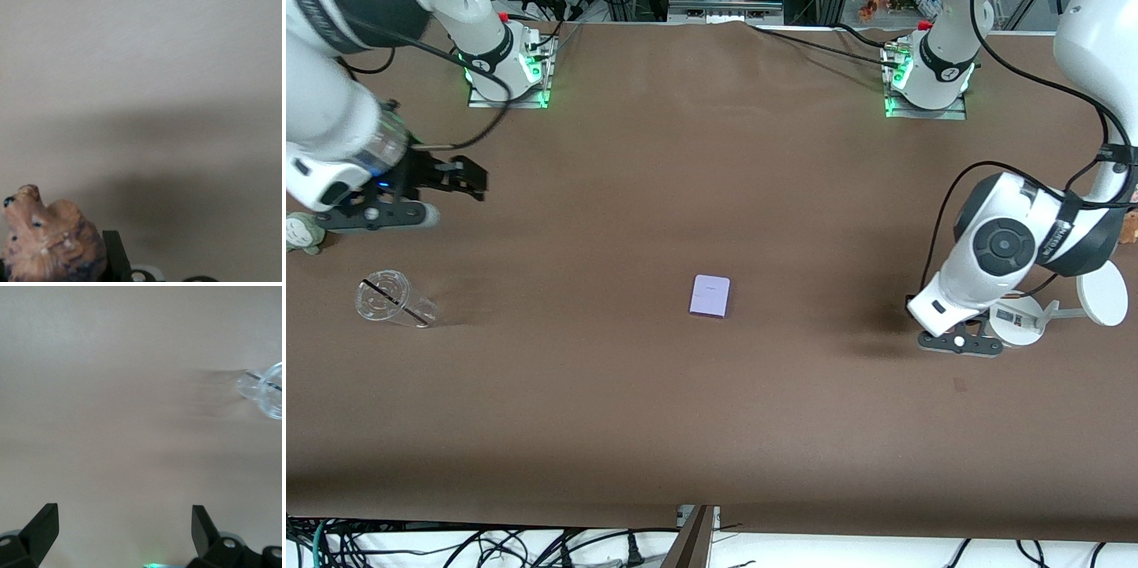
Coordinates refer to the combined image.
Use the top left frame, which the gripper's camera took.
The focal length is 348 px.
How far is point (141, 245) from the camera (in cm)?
28.0
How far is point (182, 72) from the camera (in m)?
0.258
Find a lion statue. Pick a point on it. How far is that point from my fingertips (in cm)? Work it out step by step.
Where the fingertips would meet: pixel (69, 248), depth ~ 16.4 cm
Lion statue: pixel (51, 243), depth ~ 10.0 cm
Forward = object depth - fingertip depth = 10.0 - 16.4 = -6.4 cm
Right of the fingertips ~ -0.1 cm
Down from the fingertips ~ -2.6 cm
Straight-line distance = sqrt(forward**2 + right**2 + down**2) = sqrt((-6.4)**2 + (-0.1)**2 + (-2.6)**2) = 6.9 cm
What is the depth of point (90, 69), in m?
0.268
